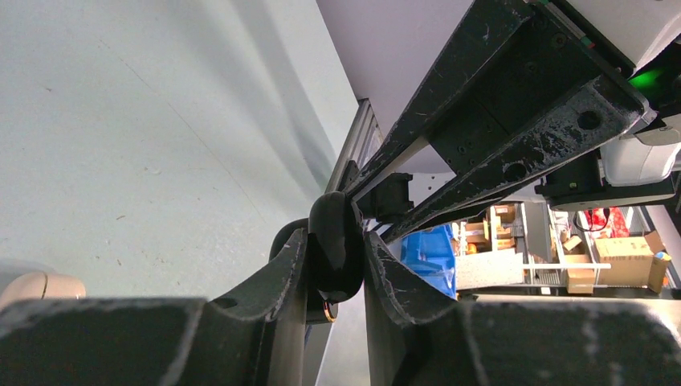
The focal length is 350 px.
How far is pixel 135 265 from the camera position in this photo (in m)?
0.297

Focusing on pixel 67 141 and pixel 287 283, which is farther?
pixel 67 141

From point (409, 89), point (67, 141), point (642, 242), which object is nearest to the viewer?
point (67, 141)

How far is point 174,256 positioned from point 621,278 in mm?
4592

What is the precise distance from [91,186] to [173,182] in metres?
0.077

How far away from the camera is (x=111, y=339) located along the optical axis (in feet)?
0.104

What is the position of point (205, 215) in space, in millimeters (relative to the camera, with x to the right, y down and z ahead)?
(-148, 24, 373)

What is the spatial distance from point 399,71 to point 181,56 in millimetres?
527

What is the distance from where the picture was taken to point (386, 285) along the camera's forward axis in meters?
0.087

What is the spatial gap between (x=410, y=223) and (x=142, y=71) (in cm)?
29.7

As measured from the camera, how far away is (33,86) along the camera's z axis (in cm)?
24.4

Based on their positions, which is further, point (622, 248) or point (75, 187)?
point (622, 248)

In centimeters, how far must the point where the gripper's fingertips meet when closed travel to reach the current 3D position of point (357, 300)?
57.8

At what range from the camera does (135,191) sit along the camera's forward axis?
304 millimetres

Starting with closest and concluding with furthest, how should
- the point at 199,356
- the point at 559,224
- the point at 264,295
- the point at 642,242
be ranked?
1. the point at 199,356
2. the point at 264,295
3. the point at 642,242
4. the point at 559,224

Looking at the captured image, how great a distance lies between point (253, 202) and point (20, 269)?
0.794ft

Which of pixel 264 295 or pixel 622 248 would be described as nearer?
pixel 264 295

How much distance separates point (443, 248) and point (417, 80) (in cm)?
53.7

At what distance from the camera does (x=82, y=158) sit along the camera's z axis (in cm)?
26.8

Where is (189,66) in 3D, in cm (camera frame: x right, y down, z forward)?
(-16.7, -13.7, 37.2)

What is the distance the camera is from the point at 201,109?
0.381 meters

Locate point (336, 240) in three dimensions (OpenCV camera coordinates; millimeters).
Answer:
(-3, 19, 139)

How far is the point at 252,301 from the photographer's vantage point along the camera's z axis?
0.075m

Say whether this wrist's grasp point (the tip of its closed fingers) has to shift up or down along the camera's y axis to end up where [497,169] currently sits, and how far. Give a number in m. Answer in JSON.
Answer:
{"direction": "up", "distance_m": 0.030}

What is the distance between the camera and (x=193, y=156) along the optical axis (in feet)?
1.200

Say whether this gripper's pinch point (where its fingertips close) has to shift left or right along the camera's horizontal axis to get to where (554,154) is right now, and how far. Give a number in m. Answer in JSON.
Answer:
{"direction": "right", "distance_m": 0.088}

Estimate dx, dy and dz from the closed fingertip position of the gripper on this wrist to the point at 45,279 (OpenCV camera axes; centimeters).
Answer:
(-19.3, 3.7, 7.4)
